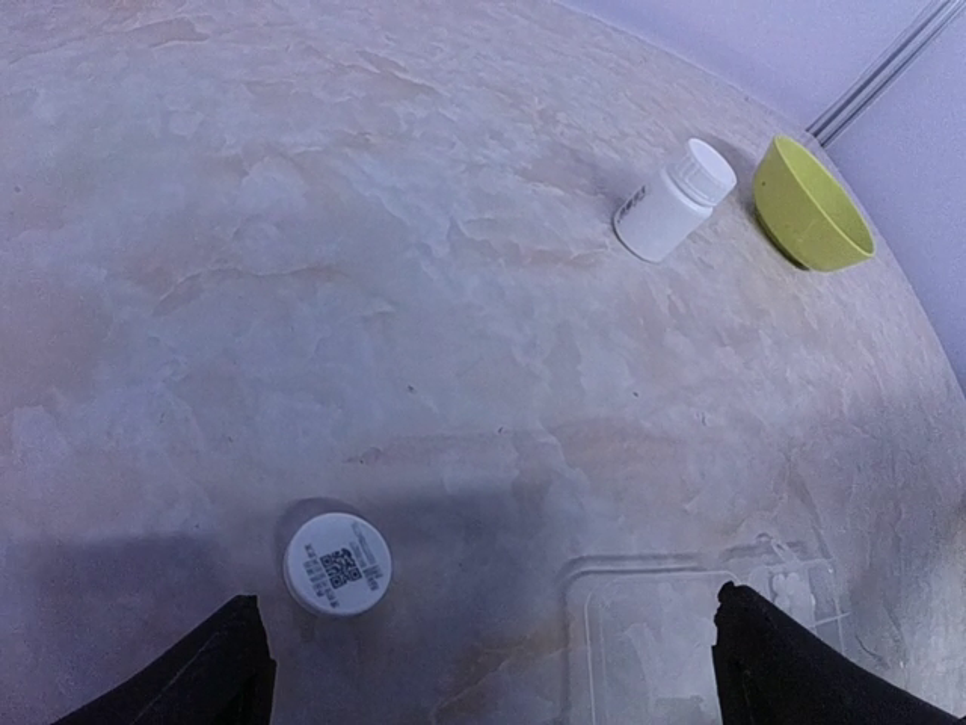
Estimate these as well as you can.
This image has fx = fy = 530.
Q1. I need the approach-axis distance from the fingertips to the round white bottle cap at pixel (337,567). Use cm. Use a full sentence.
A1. Only counting the approach direction, the round white bottle cap at pixel (337,567) is forward of the fingertip plane by 2.2 centimeters.

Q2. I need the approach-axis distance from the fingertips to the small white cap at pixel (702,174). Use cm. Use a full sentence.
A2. Only counting the approach direction, the small white cap at pixel (702,174) is forward of the fingertip plane by 15.6 centimeters.

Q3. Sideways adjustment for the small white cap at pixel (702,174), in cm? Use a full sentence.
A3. The horizontal offset in the image from the tool tip to the small white cap at pixel (702,174) is 9.2 centimeters right.

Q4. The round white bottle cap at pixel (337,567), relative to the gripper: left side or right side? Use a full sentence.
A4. Relative to my fingers, the round white bottle cap at pixel (337,567) is on my left.

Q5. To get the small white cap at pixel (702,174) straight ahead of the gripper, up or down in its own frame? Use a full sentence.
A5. In the gripper's own frame, pointing straight at the small white cap at pixel (702,174) requires the gripper to move up.

